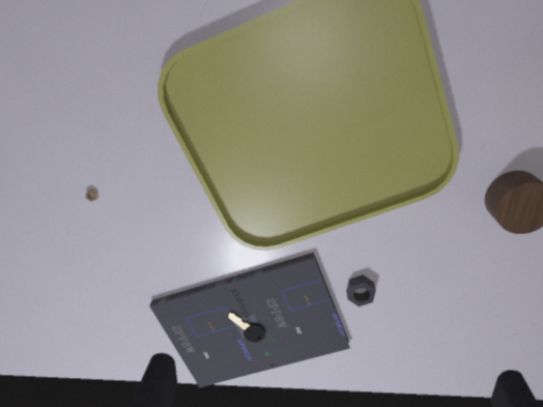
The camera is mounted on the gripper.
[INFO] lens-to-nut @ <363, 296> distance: 41.8 centimetres.
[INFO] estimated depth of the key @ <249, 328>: 43.7 centimetres.
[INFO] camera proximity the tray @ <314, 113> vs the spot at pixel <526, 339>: The tray @ <314, 113>.
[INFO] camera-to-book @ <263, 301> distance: 42.5 centimetres.
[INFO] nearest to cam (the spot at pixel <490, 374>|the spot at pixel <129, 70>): The spot at pixel <129, 70>.
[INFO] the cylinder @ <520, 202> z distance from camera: 34.0 centimetres.
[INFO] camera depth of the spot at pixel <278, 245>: 39.3 centimetres.
